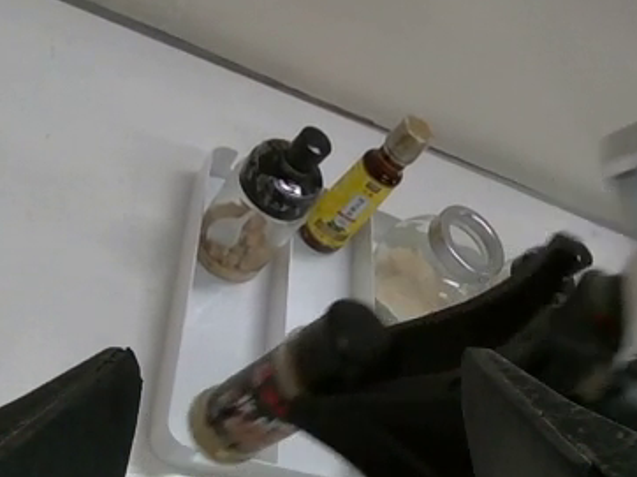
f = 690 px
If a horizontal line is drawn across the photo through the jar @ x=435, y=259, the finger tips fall below it.
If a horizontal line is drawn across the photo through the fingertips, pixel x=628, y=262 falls above it.
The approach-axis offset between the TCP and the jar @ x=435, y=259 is 283 millimeters.
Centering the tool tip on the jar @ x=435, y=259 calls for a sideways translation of 95 millimeters to the right.
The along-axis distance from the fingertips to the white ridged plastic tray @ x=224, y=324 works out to 226 millimeters.
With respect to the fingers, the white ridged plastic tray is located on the left.
